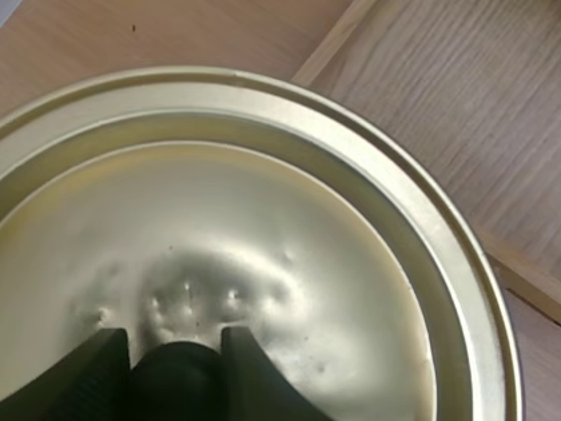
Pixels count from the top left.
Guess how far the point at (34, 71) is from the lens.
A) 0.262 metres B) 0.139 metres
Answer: A
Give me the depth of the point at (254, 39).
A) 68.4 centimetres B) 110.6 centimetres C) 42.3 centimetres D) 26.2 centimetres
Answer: D
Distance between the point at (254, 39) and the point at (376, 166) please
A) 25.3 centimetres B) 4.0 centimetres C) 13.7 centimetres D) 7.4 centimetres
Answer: C
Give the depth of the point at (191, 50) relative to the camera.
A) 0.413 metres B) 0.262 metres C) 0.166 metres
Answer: B
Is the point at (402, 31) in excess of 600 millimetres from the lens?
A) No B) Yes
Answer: A
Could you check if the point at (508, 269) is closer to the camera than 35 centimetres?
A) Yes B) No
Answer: A
